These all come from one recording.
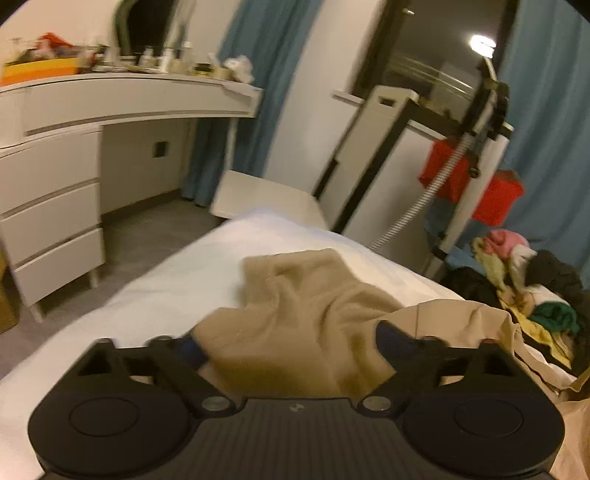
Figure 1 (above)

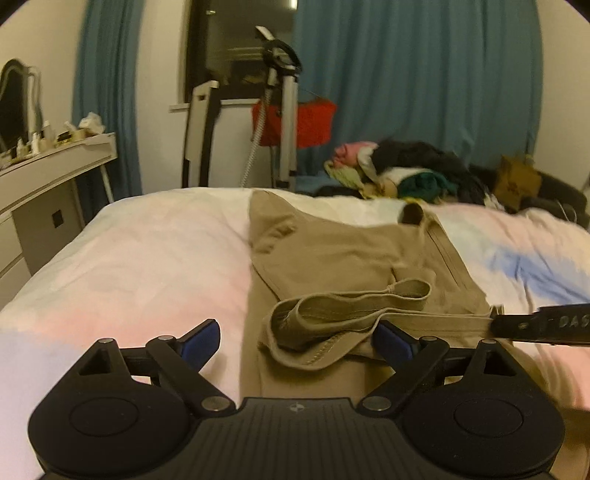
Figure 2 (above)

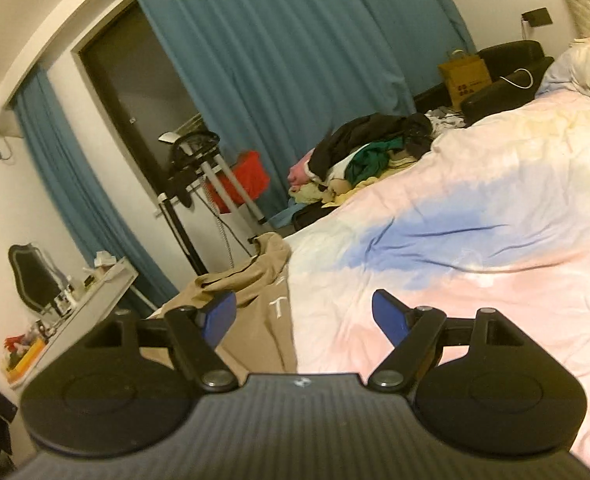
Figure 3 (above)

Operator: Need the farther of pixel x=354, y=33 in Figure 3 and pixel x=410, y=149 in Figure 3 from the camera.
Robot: Pixel x=354, y=33 in Figure 3
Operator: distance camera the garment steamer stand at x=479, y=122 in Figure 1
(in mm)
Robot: Approximately 665 mm
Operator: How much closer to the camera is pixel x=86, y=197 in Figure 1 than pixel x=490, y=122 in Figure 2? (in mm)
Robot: 766 mm
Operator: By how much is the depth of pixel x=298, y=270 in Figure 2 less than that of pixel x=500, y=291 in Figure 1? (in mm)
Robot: 663 mm
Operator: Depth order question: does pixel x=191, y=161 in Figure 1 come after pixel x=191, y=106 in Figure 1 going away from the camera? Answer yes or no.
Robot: Yes
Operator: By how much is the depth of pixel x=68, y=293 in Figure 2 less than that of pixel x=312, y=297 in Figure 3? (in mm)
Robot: 262 mm
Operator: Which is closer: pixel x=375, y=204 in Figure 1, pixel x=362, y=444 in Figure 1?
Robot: Pixel x=362, y=444 in Figure 1
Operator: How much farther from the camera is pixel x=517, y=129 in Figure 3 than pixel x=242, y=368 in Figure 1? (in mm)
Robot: 339 mm
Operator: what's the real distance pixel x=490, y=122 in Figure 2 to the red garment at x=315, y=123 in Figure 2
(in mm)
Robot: Approximately 1425 mm
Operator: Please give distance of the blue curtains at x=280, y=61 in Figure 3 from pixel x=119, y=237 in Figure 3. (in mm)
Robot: Approximately 1802 mm
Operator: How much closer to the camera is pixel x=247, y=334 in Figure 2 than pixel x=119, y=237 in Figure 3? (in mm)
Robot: 1837 mm
